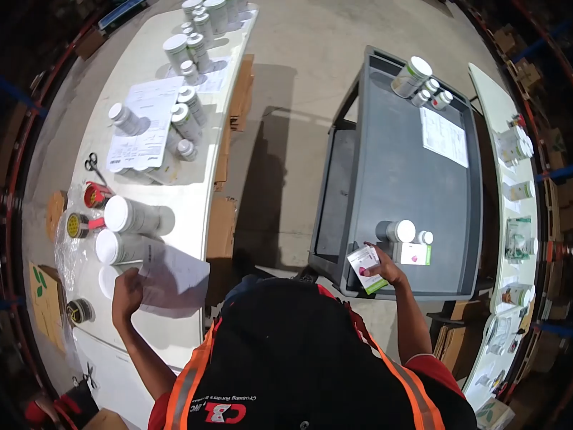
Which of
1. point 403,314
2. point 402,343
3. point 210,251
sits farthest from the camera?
point 210,251

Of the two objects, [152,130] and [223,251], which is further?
[223,251]

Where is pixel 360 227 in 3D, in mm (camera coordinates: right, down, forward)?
(244, 42, 699)

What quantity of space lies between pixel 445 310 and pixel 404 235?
55.06 inches

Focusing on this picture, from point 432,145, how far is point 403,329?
0.723 meters

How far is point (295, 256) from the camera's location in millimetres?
1400

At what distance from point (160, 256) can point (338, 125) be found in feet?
3.872

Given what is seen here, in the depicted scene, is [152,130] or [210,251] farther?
[210,251]

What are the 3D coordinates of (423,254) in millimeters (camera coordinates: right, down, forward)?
(442, 128, 605)

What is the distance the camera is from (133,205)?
0.510 m

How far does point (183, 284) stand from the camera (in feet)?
1.786

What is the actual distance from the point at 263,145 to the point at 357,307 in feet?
4.388

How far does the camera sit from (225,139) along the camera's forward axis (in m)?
0.900

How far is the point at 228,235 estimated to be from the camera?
1.021 metres

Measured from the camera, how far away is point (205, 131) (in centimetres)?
69.8

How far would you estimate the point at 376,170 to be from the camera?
0.727m

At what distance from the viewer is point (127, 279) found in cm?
36.2

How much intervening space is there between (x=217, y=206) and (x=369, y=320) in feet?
4.220

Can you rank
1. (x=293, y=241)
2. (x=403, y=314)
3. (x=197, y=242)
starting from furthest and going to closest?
(x=293, y=241) > (x=197, y=242) > (x=403, y=314)

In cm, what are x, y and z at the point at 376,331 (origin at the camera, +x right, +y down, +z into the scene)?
(64.1, 83.5, 133.0)

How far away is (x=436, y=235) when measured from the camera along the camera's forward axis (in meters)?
0.742

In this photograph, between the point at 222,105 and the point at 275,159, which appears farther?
the point at 275,159

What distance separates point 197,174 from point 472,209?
44.35 inches
